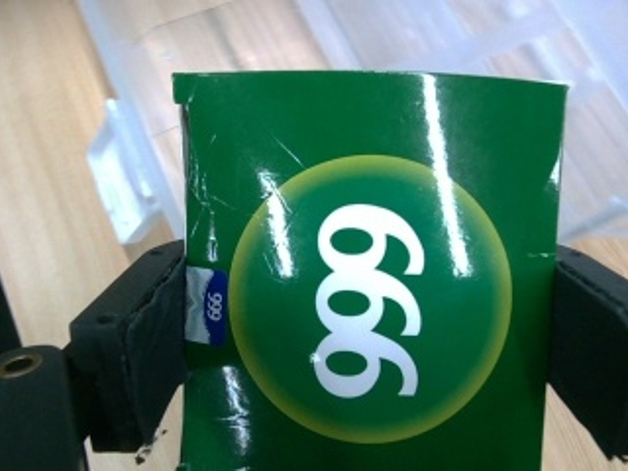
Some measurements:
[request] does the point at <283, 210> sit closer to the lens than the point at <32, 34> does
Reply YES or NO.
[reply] YES
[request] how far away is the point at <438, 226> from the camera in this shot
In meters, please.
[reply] About 0.080 m from the camera.
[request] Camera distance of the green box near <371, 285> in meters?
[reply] Somewhere near 0.081 m.
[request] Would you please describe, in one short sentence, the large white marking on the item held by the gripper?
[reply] It is a row of three large white digits that are turned sideways.
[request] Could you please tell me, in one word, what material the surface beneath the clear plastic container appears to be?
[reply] Wood
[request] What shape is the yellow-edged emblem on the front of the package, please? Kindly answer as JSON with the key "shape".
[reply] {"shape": "circle"}
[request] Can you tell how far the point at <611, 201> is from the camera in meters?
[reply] Depth: 0.341 m.
